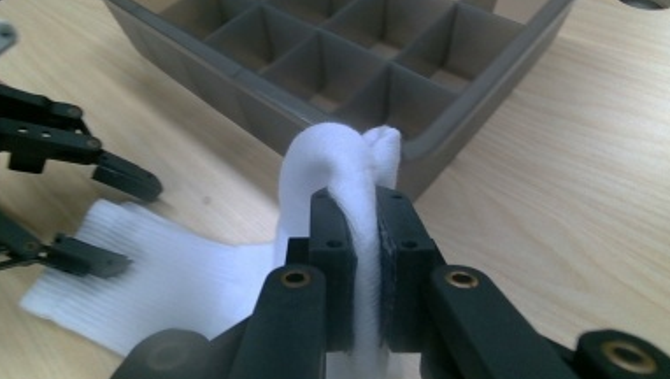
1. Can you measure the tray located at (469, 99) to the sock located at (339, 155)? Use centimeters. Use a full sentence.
A string stretched from the tray located at (469, 99) to the sock located at (339, 155) would measure 9.7 cm.
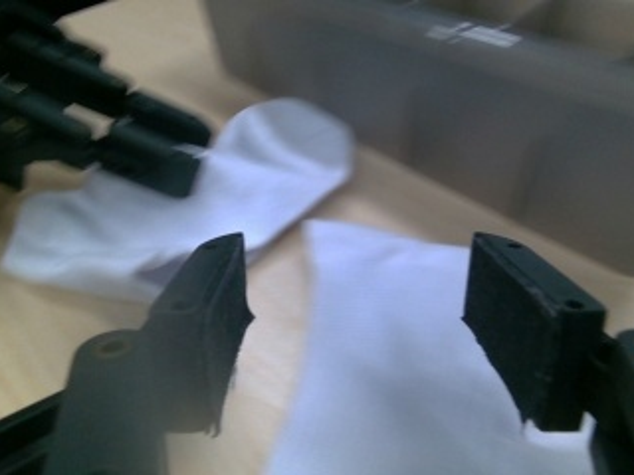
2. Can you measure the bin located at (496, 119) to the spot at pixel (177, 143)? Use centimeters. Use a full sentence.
A string stretched from the bin located at (496, 119) to the spot at pixel (177, 143) would measure 14.1 cm.
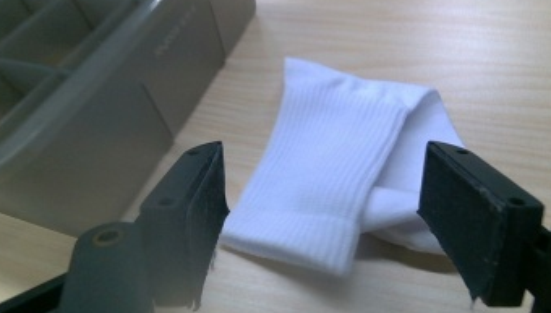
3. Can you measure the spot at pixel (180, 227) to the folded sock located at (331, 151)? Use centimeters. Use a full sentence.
A string stretched from the spot at pixel (180, 227) to the folded sock located at (331, 151) would measure 12.0 cm.
